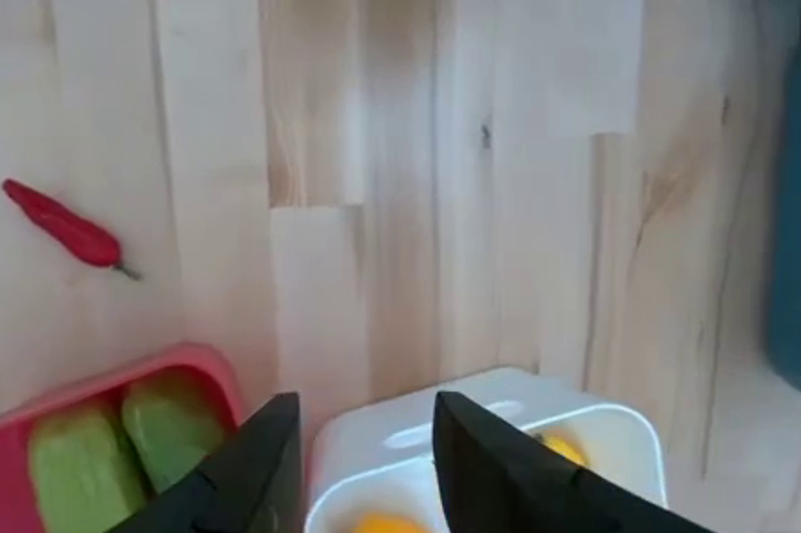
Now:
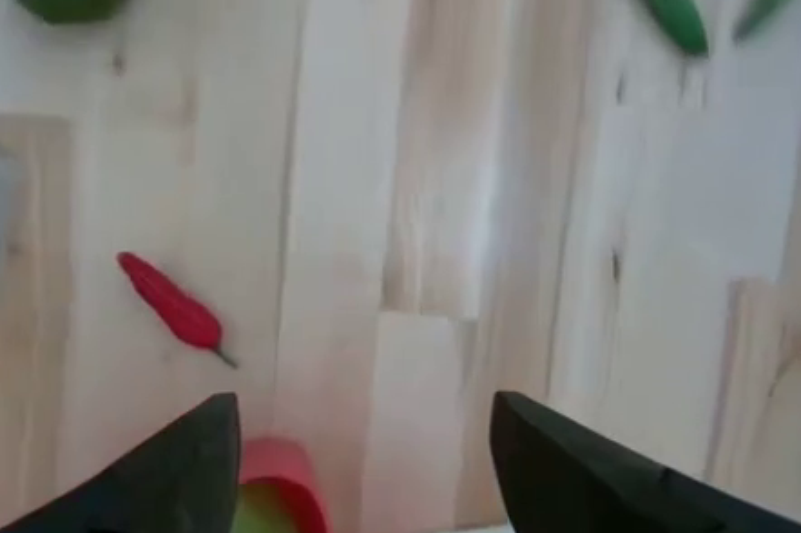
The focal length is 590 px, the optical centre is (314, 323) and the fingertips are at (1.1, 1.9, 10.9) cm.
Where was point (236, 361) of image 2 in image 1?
[139, 273]
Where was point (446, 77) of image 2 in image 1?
out of view
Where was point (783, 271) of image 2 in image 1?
[638, 121]
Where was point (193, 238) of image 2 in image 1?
[77, 163]
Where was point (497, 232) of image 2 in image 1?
[370, 117]
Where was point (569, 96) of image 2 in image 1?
out of view
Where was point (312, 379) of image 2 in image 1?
[216, 281]
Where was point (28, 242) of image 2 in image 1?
out of view
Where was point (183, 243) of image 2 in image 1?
[69, 170]
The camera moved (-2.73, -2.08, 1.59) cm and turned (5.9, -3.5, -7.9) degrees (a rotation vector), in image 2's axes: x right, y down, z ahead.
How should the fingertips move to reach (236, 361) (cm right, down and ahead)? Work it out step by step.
Match in image 1: (139, 273)
Lens distortion: small
Corrected for the turn = (139, 273) rotated by (-5.9, 3.5, 7.9) degrees = (182, 313)
Disparity in x = 182 - 236 = -54 px
Pixels from centre = 182 - 314 = -132 px
Depth = (focal length × move right - pixels from centre × move ahead) / disparity = (590 × (-2.73) - (-132) × 1.59) / (-54) = (-1610.7 - (-209.88)) / (-54) = -1400.82 / (-54) = 25.9 cm
Right of the camera = (x - centre x) × depth / focal length = (236 - 314) × 25.9 / 590 = -3.4 cm
Down from the camera = (y - centre y) × depth / focal length = (361 - 323) × 25.9 / 590 = 1.7 cm
From the fingertips = (right, down, depth) - fingertips = (-3.4, 1.7, 25.9) - (1.1, 1.9, 10.9) = (-4.5, -0.2, 15.0) cm
If I closed now, would that point be between the fingertips? no
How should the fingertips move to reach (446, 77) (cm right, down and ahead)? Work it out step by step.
Match in image 1: out of view, so can't triangulate
Estimated depth ≈ 25.1 cm
Right of the camera = (x - centre x) × depth / focal length = (446 - 314) × 25.1 / 590 = 5.6 cm
Down from the camera = (y - centre y) × depth / focal length = (77 - 323) × 25.1 / 590 = -10.5 cm
From the fingertips = (right, down, depth) - fingertips = (5.6, -10.5, 25.1) - (1.1, 1.9, 10.9) = (4.5, -12.4, 14.2) cm
If I closed now, would that point be between the fingertips? no
